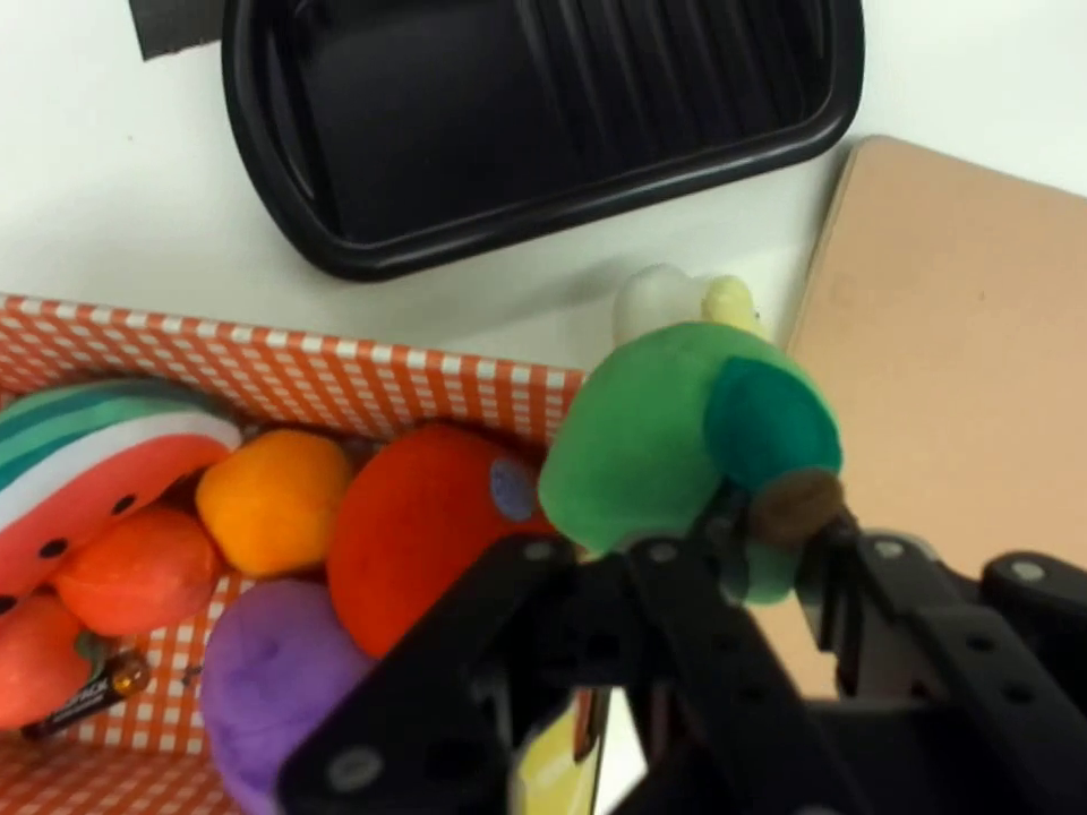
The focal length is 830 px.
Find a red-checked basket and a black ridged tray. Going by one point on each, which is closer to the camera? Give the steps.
Red-checked basket: at (390, 378), depth ≈ 26.5 cm
Black ridged tray: at (424, 137), depth ≈ 35.0 cm
Depths: 26.5 < 35.0
Closer to the camera: red-checked basket
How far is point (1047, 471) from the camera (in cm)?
33.3
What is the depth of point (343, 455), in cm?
31.0
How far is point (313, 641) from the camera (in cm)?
27.2
